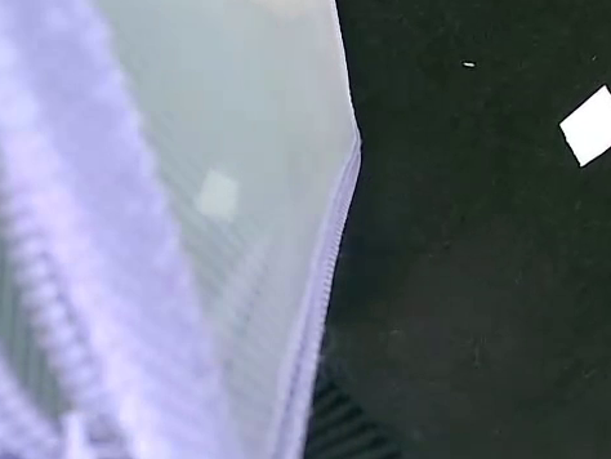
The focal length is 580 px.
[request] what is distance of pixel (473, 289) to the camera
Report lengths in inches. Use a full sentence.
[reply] Pixel (473, 289) appears at a camera distance of 10.4in.
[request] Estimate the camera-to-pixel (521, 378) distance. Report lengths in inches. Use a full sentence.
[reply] Pixel (521, 378) sits 10.8in from the camera.
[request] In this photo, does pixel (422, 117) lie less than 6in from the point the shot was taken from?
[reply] no
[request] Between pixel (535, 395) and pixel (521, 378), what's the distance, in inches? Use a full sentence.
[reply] Pixel (521, 378) lies at a distance from pixel (535, 395) of about 0.4in.
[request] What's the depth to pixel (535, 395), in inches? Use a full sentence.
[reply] Seen from the camera, pixel (535, 395) lies at a depth of 10.9in.
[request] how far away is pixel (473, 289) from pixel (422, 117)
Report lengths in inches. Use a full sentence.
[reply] As the crow flies, pixel (422, 117) to pixel (473, 289) is 3.1in.
